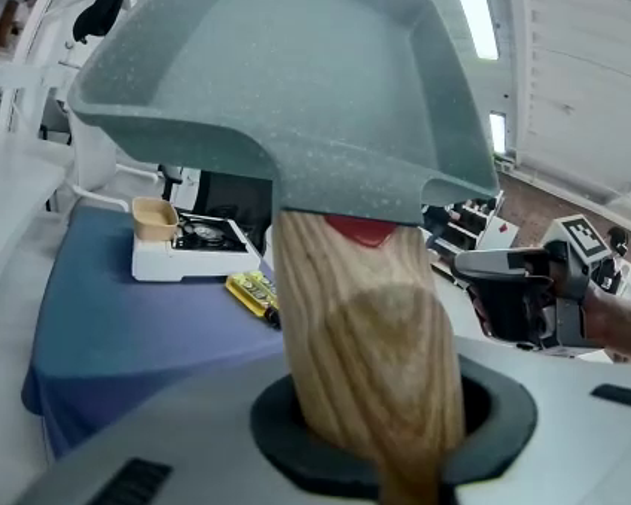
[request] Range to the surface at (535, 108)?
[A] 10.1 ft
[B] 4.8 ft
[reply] [B] 4.8 ft
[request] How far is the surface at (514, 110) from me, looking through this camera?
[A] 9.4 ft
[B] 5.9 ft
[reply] [B] 5.9 ft
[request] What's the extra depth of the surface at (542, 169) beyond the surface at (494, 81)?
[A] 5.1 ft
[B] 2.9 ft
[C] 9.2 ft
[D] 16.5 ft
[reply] [B] 2.9 ft
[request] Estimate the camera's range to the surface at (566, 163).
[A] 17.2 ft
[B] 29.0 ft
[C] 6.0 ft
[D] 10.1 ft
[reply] [C] 6.0 ft
